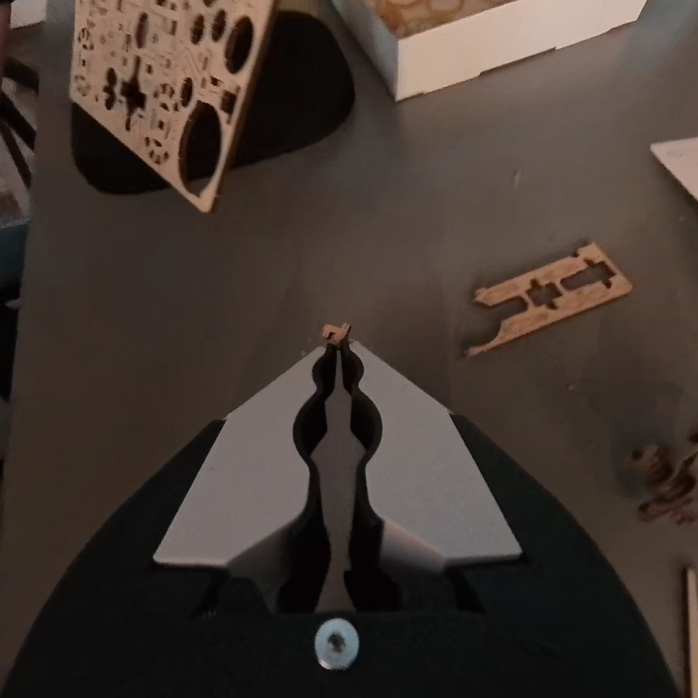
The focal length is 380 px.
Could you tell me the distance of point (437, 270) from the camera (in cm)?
19.8

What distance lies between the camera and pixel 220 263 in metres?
0.215

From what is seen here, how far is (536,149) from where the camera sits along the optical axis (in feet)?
0.751

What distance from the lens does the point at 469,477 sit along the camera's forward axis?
7.7cm

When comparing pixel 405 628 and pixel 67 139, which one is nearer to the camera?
pixel 405 628

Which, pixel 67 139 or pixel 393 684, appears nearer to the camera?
pixel 393 684

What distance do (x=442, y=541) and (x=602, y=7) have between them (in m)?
0.336

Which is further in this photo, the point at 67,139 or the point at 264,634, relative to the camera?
the point at 67,139

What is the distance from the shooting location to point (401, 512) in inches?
2.75

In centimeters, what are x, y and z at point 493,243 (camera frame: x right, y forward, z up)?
(7.4, 20.3, 5.3)

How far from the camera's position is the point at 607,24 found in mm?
264

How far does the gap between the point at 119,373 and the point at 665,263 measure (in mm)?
270

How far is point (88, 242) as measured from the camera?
9.13 inches

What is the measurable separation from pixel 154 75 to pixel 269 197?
7.8 centimetres

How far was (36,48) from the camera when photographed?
176.2 cm

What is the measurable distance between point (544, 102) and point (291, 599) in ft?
0.984

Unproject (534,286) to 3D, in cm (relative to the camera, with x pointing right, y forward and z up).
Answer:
(9.0, 18.8, 2.9)

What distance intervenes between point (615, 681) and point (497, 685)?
0.69 inches

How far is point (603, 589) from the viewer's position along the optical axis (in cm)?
5.8

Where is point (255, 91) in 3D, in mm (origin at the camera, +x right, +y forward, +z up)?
(-58, 252, 159)

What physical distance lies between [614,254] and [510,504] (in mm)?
173
